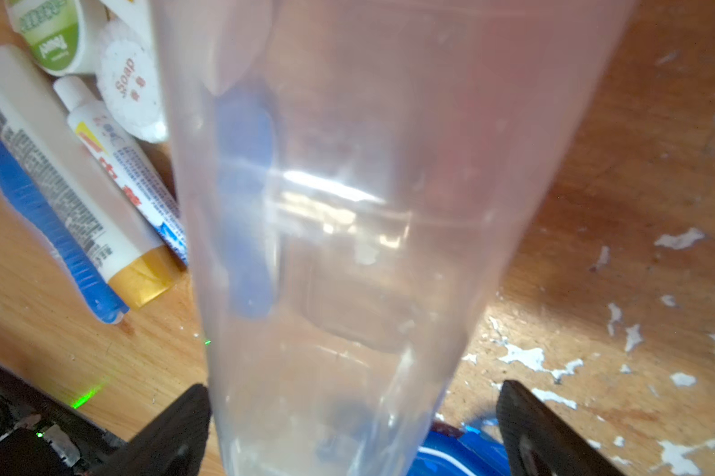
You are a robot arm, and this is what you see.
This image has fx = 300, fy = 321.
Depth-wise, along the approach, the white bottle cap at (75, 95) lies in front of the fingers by 0.075 metres.
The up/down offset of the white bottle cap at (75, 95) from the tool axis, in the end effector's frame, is 0.077 metres up.
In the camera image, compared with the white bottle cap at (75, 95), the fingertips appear lower.
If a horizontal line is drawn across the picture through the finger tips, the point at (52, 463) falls below it.
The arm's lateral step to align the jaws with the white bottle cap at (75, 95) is 0.121 metres left.
